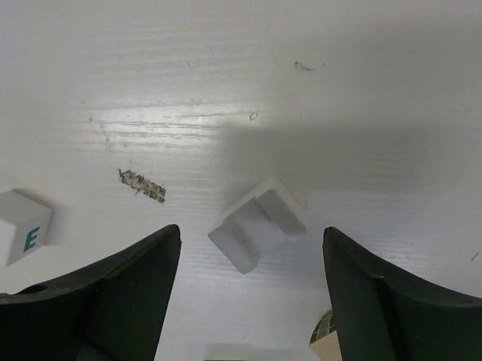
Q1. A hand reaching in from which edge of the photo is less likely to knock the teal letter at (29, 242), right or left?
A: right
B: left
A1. A: right

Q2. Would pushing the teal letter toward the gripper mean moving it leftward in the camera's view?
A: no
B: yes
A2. A: no

